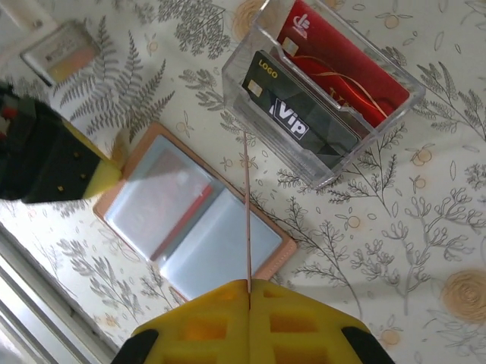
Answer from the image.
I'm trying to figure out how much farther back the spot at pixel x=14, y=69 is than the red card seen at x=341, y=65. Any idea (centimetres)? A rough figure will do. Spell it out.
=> Eleven centimetres
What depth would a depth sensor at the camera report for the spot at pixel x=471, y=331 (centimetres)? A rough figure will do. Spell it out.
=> Twenty-one centimetres
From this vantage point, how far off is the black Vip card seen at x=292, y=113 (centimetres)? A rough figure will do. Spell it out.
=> Twenty centimetres
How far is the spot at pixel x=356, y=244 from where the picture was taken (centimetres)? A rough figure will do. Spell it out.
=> Twenty-three centimetres
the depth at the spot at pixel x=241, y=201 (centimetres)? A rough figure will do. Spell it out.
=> Twenty-four centimetres
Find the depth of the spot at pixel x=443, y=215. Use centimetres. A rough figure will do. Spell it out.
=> Twenty-one centimetres
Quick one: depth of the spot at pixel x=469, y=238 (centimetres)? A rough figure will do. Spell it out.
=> Twenty-one centimetres
